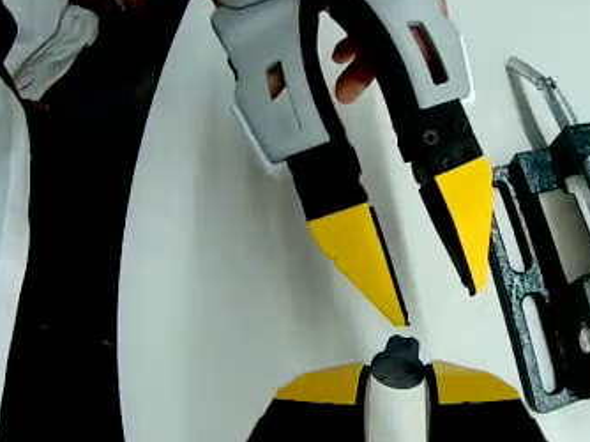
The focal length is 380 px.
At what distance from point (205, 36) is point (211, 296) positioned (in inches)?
10.75

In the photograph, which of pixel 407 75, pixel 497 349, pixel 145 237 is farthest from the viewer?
pixel 145 237

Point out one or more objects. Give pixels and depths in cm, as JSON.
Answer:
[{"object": "small dark rubber stopper", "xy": [394, 363], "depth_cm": 11.6}]

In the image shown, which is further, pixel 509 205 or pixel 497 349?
pixel 509 205

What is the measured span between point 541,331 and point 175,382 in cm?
22.3

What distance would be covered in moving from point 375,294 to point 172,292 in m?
0.166

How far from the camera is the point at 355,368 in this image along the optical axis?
0.106 meters

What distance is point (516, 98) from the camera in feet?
0.754

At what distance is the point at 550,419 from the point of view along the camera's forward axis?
0.148 metres

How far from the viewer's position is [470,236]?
121mm

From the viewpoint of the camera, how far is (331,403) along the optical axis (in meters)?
0.085

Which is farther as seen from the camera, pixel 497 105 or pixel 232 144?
pixel 232 144

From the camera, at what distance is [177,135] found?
0.303 meters

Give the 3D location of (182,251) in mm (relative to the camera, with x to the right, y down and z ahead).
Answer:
(-80, 22, 255)

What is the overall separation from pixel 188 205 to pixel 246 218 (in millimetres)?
51

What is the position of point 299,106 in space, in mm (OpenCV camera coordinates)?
(1, -38, 123)

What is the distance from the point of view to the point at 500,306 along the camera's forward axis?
182 millimetres

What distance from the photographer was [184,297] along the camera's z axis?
24.0 centimetres
